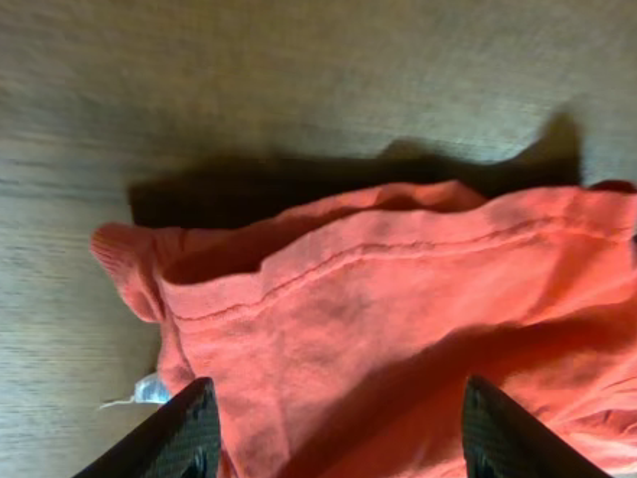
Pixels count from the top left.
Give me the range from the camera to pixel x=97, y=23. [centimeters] 12.5
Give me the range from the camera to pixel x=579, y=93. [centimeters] 15.8
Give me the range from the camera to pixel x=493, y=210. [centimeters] 16.4
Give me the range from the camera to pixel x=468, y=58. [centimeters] 14.5
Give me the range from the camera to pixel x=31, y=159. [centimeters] 14.4
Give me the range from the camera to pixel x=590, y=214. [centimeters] 16.9
